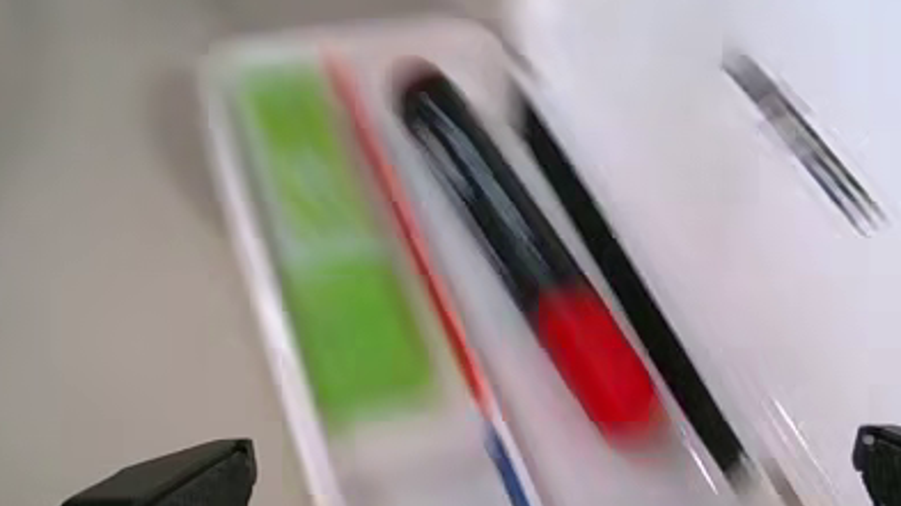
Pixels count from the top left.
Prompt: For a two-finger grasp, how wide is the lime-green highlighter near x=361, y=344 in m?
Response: 0.028

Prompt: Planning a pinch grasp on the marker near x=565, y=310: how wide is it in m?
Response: 0.018

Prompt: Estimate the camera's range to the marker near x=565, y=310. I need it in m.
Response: 0.220

